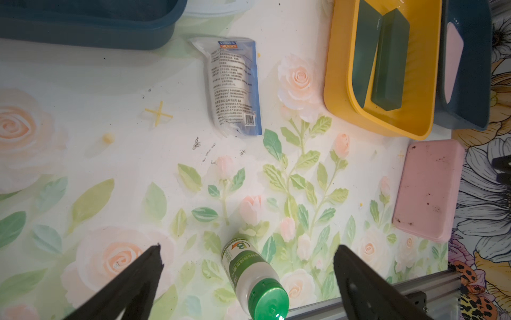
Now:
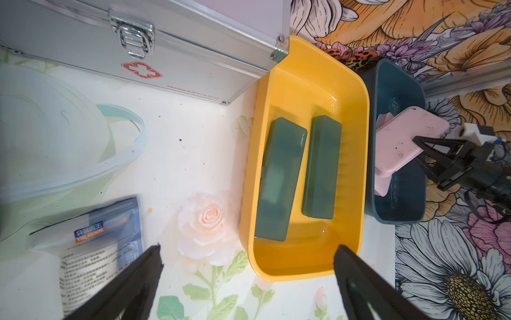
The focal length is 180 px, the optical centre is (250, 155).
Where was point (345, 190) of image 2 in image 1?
[412, 83]
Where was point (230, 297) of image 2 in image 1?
[314, 152]
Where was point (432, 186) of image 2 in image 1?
[494, 106]
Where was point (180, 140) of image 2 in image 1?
[279, 4]
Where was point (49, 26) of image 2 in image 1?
out of view
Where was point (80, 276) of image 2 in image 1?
[229, 66]
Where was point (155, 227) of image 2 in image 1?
[262, 70]
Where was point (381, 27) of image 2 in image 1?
out of view
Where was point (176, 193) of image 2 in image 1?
[276, 48]
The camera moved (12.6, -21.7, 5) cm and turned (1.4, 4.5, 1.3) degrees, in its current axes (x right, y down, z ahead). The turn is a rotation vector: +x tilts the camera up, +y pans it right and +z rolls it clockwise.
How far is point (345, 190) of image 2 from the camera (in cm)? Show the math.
Same point in image 1: (412, 83)
Lens distortion: small, but non-square pixels can throw off triangulation
Depth by eye ≈ 38.3 cm
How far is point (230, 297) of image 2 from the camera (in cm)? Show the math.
Same point in image 1: (314, 152)
Lens distortion: small, but non-square pixels can throw off triangulation
Depth by eye ≈ 29.4 cm
